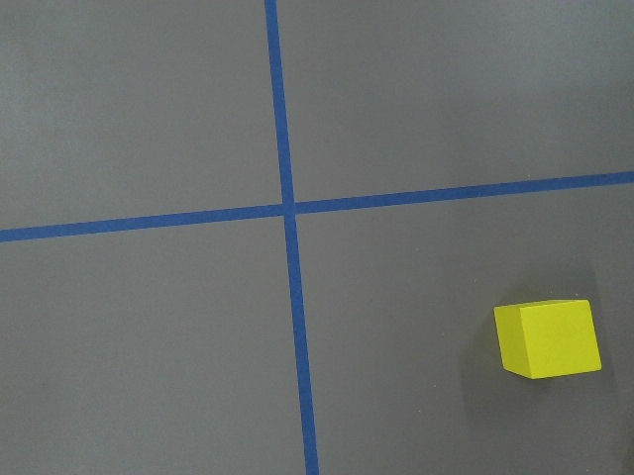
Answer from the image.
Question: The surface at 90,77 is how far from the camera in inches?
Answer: Around 15.7 inches.

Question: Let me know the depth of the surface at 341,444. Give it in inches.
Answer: The surface at 341,444 sits about 14.2 inches away.

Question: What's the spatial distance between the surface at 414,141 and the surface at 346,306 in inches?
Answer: About 6.0 inches.

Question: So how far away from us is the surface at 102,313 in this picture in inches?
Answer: It's roughly 14.7 inches from the lens.

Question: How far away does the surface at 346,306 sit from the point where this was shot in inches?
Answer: Roughly 14.7 inches.

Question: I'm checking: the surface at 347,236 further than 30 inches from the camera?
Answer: No.

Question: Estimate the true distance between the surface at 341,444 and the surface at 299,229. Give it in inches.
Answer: Roughly 6.9 inches in a straight line.

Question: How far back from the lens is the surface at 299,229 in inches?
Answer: Maybe 15.0 inches.

